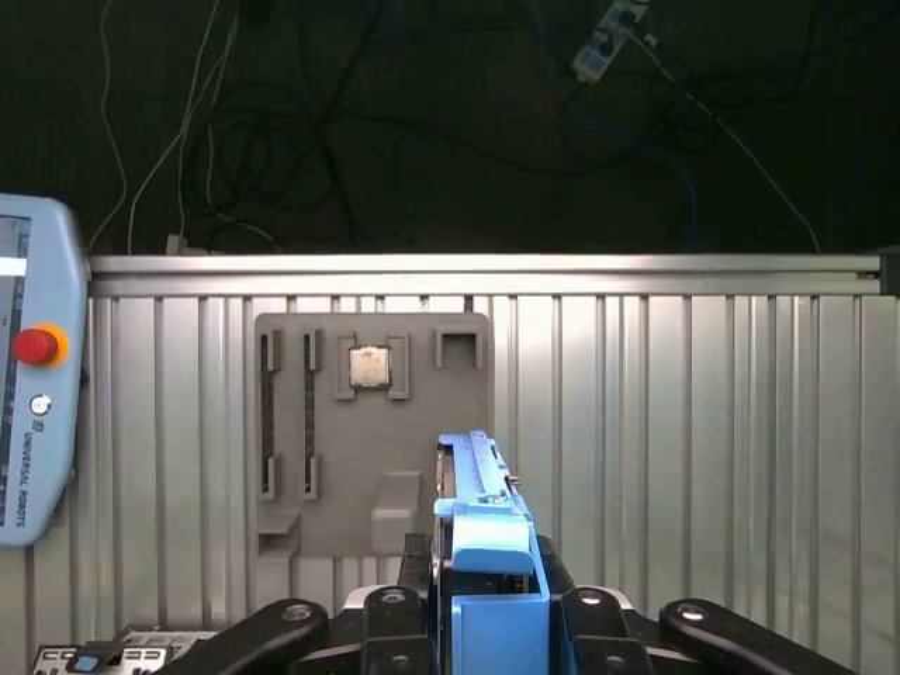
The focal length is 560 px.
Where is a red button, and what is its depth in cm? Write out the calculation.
Position in the image: (35, 348)
Edges: (35, 329), (35, 364)
Apparent size = 364 − 329 = 35 px
Physical size ≈ 2.8 cm
Distance from the camera = focal length × physical size / apparent size = 560 × 2.8 / 35 = 44.8 cm
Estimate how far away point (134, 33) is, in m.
1.333
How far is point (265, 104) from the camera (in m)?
1.332
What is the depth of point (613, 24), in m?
1.327
